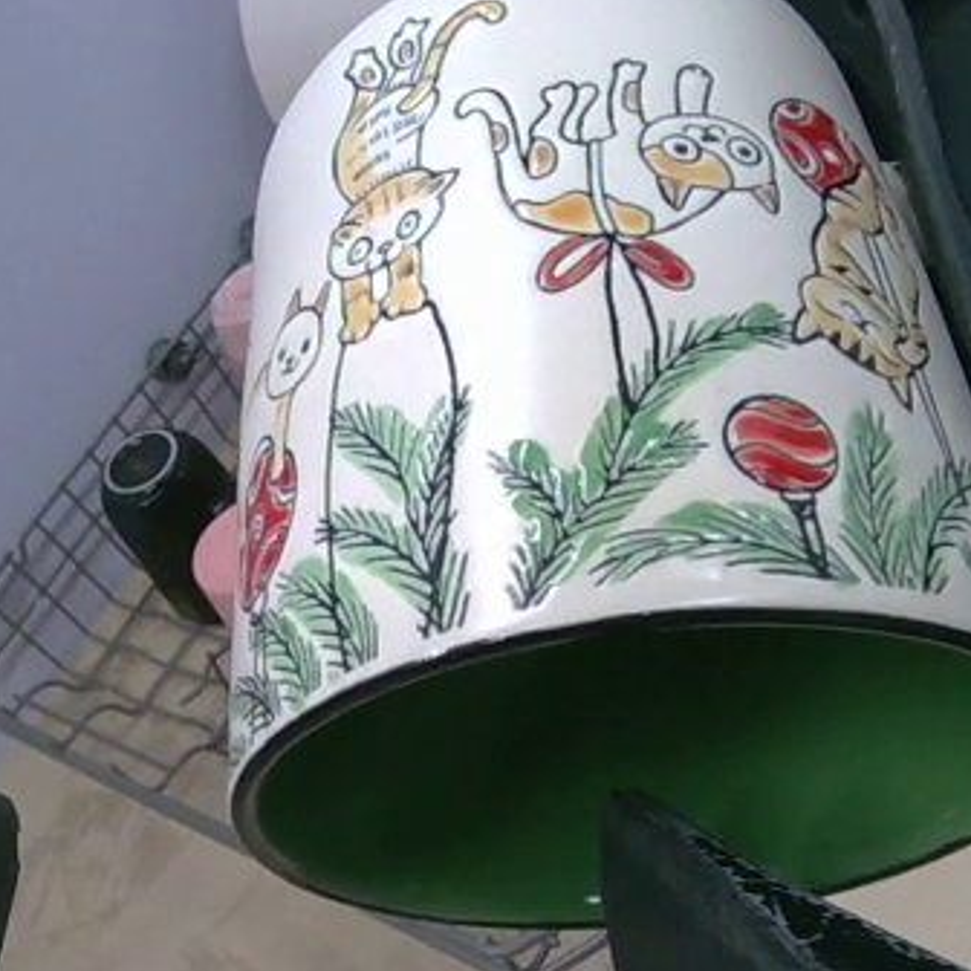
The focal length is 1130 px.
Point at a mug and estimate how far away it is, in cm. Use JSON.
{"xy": [619, 486], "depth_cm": 10.7}
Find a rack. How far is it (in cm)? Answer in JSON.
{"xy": [73, 660], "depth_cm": 75.9}
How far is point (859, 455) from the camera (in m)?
0.111
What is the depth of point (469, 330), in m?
0.122
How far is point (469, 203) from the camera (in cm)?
13.1
